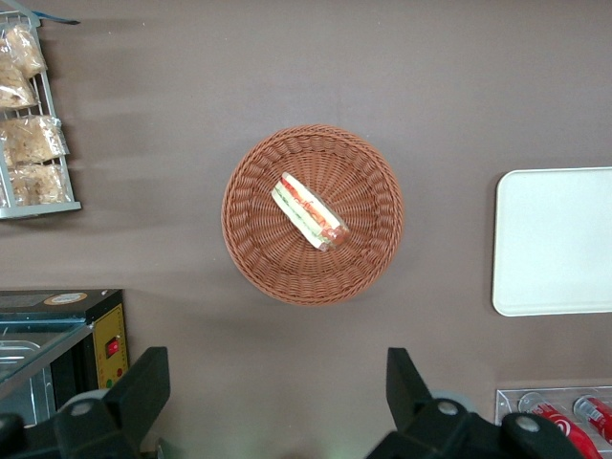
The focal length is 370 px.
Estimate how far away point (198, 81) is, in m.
0.58
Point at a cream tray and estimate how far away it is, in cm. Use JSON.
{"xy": [555, 239], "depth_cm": 63.3}
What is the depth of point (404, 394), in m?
0.12
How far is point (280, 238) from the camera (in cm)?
61.6
